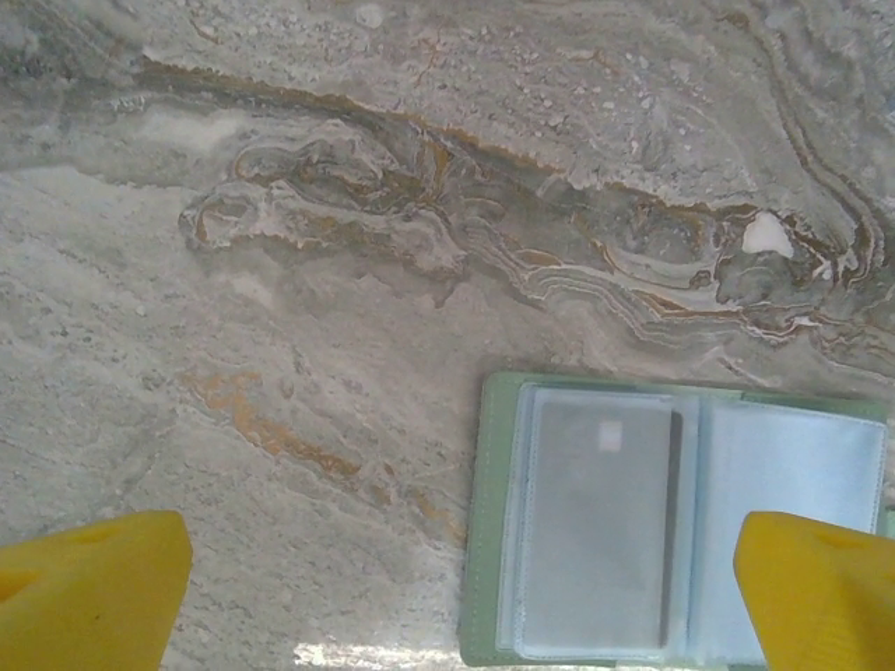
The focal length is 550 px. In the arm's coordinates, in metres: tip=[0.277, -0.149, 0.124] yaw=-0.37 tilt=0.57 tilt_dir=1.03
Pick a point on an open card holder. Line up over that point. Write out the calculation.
Open card holder: pixel (685, 519)
Going straight down, the gripper lands at: (430, 465)
Error right in the image ≈ 0.093 m
Error up in the image ≈ -0.020 m
Image right, in the arm's axes = (cos(yaw), sin(yaw)) = (cos(-0.37), sin(-0.37)) = (0.932, -0.362)
Image up, in the arm's axes = (-sin(yaw), cos(yaw)) = (0.362, 0.932)
Move = error right * image right + error up * image up = 0.093 * (0.932, -0.362) + (-0.020) * (0.362, 0.932) = (0.079, -0.052) m
Goal = tip + move = (0.277, -0.149) + (0.079, -0.052) = (0.356, -0.201) m
Length of the move = sqrt(0.079^2 + (-0.052)^2) = 0.095 m
Lined up before the move (within 0.02 m)? 0.095 >= 0.02, so no
